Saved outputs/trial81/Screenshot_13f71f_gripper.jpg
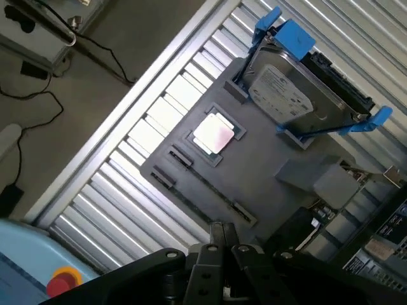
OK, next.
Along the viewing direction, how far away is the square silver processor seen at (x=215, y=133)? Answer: 32.1 cm
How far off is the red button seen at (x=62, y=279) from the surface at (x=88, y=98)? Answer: 106.5 cm
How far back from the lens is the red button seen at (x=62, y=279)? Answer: 28.9 cm
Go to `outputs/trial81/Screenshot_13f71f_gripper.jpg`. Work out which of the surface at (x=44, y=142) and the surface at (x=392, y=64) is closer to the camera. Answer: the surface at (x=392, y=64)
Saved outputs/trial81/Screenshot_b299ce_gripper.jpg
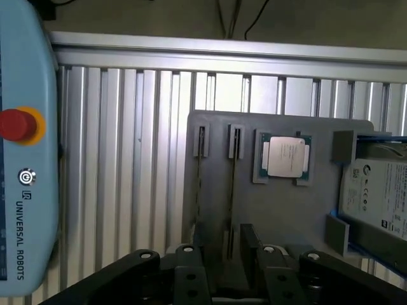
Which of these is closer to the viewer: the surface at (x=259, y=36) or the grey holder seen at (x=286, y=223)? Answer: the grey holder seen at (x=286, y=223)
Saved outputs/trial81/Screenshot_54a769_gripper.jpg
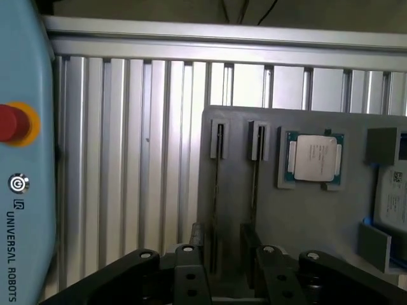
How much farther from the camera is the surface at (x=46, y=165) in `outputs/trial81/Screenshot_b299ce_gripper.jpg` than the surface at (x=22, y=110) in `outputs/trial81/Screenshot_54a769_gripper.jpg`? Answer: 4.1 cm
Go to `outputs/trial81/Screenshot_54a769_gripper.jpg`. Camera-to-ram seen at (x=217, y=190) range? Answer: 24.2 cm
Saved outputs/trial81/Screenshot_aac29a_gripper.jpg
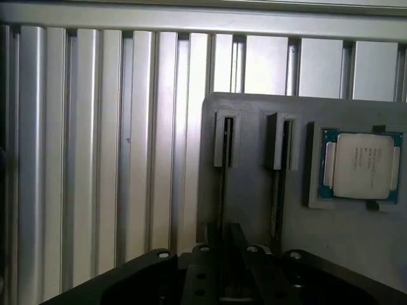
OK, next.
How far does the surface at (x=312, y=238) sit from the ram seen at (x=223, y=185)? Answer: 7.5 cm
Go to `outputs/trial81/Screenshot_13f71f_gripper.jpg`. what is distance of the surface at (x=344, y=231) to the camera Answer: 34.6 cm
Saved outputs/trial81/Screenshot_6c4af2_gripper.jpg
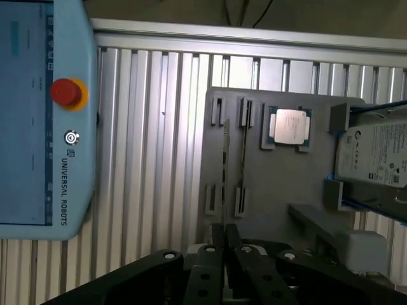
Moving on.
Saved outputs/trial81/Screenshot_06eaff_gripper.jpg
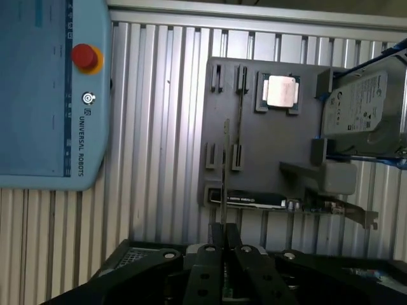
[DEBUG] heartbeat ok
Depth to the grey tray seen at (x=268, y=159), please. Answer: 36.4 cm
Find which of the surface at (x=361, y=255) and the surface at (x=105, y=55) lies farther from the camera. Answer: the surface at (x=361, y=255)
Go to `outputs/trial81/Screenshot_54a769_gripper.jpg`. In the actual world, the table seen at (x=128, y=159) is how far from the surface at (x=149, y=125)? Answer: 4.1 cm
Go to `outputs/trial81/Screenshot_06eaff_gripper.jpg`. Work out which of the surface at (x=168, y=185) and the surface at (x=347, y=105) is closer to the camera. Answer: the surface at (x=347, y=105)
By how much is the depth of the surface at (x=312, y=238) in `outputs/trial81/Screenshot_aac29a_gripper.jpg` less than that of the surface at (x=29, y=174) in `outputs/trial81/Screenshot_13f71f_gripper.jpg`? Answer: 103.4 cm
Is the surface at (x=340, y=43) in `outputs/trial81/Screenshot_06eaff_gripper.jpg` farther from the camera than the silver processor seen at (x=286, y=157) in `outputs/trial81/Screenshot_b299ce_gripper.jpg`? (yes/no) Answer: yes
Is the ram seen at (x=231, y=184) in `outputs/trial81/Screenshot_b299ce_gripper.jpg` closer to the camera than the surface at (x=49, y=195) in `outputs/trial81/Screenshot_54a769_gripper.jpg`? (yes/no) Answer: no
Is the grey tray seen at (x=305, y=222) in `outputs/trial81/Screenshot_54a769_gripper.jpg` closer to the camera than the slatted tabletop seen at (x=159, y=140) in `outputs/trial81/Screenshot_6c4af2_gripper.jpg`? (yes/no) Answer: yes
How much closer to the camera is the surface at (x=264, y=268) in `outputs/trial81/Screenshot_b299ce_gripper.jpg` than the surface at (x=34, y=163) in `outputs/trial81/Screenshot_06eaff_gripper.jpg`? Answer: 24.3 cm
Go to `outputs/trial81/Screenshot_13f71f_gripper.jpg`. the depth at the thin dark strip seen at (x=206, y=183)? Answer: 33.6 cm
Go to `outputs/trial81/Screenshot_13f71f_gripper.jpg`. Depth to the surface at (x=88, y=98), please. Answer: 119.2 cm
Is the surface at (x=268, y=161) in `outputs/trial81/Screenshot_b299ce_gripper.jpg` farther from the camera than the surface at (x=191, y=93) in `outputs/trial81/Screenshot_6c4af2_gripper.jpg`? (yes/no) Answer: no
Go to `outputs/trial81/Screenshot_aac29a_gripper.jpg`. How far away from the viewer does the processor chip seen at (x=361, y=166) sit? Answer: 16.1 cm
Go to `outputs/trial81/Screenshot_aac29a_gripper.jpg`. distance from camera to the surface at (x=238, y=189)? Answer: 17.5 cm
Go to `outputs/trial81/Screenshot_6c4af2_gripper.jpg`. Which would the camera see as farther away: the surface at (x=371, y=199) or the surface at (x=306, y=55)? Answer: the surface at (x=306, y=55)
